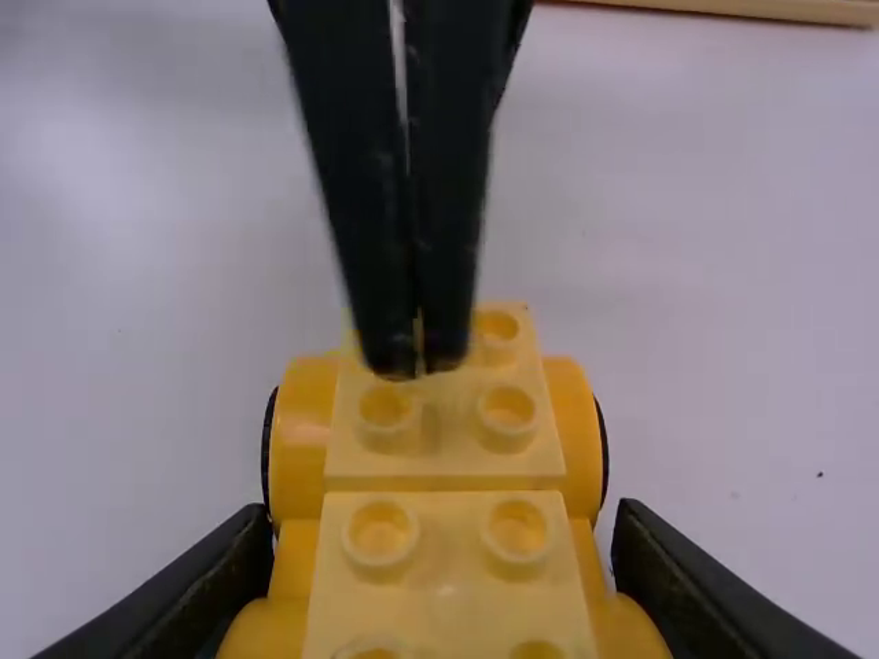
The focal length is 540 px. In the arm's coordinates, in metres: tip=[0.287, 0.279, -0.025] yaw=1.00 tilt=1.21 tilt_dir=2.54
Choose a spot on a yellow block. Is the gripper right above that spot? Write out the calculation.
Yellow block: pixel (447, 468)
Where the gripper would land: (444, 533)
Error right in the picture ≈ -0.001 m
Error up in the picture ≈ -0.002 m
Picture right, in the arm's axes = (cos(yaw), sin(yaw)) = (cos(1.00), sin(1.00)) = (0.540, 0.841)
Picture up, in the arm's axes = (-sin(yaw), cos(yaw)) = (-0.841, 0.540)
Move = error right × picture right + error up × picture up = -0.001 × (0.540, 0.841) + (-0.002) × (-0.841, 0.540) = (0.001, -0.002) m
New position = tip + move = (0.287, 0.279) + (0.001, -0.002) = (0.288, 0.277) m
Distance to move = √(0.001² + (-0.002)²) = 0.002 m
Lined up (within 0.02 m)? 0.002 < 0.02, so yes
